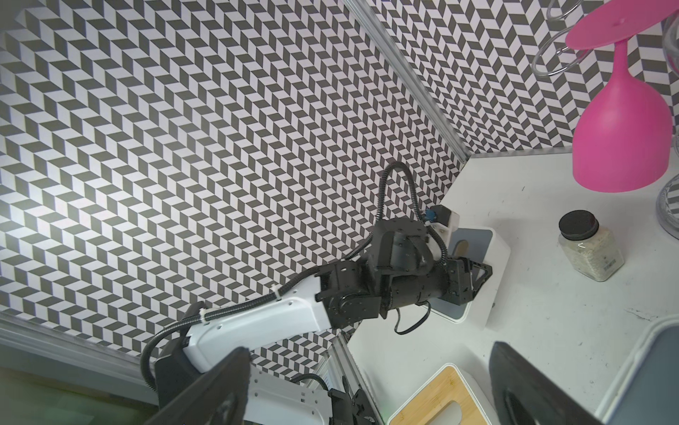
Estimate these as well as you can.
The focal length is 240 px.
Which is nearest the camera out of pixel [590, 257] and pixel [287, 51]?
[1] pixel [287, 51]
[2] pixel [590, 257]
[2]
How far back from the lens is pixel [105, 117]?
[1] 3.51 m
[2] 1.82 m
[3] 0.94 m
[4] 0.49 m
[4]
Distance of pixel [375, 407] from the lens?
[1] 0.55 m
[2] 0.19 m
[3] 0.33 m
[1]
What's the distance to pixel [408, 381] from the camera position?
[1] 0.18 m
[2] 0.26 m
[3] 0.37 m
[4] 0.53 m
[4]
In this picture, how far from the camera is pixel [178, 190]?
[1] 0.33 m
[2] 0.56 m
[2]
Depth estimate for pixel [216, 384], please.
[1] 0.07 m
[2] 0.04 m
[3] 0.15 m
[1]
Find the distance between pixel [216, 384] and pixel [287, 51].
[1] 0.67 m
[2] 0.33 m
[1]
